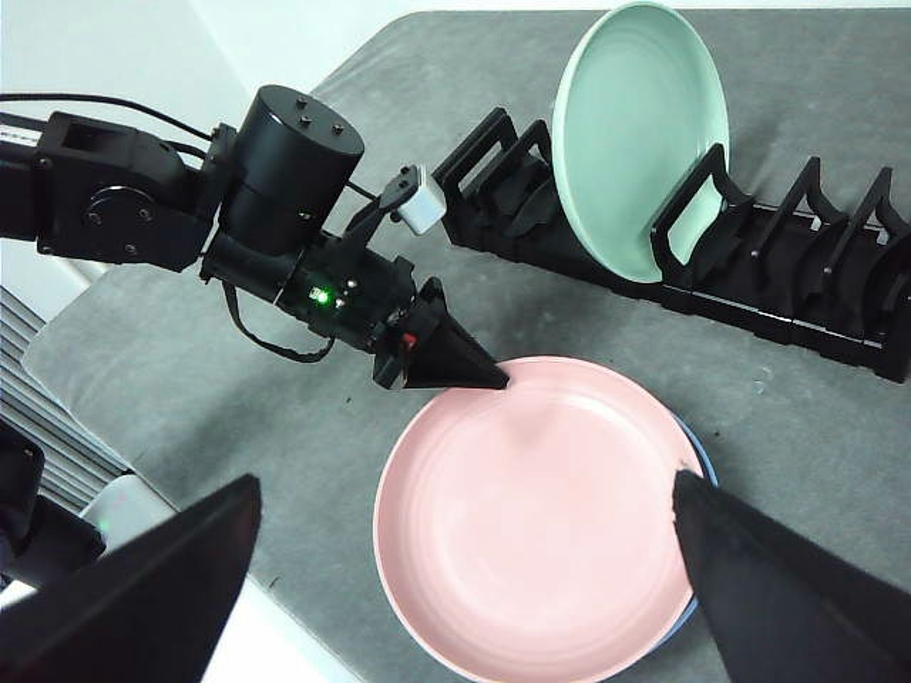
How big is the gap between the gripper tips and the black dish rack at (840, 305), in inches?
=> 16.1 in
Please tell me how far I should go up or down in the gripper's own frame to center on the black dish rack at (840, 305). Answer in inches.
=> down 2.6 in
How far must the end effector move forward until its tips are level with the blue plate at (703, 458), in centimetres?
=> 24.2 cm
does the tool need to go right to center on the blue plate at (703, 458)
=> yes
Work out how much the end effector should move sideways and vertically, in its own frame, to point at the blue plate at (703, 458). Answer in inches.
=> right 5.8 in; down 5.6 in
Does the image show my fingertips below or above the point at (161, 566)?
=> above
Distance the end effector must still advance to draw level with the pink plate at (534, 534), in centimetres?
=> 24.2 cm
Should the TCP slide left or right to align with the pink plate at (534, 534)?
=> right
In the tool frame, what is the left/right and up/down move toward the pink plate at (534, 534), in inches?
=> right 1.7 in; down 7.8 in
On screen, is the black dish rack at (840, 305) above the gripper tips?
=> yes
